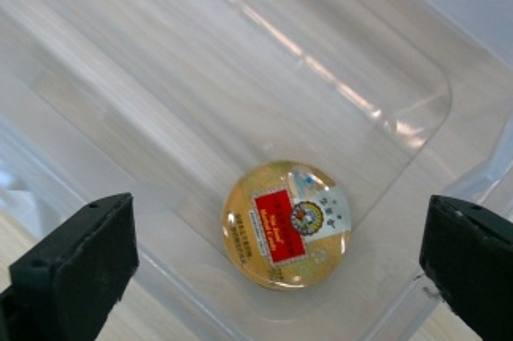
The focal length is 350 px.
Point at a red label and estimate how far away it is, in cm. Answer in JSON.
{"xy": [273, 203], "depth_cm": 18.3}
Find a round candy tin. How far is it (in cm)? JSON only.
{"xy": [285, 224], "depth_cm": 18.3}
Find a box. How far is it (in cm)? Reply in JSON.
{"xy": [89, 99], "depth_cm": 21.6}
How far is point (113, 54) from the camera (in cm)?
21.6
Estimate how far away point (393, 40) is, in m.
0.21
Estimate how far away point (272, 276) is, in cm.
18.2
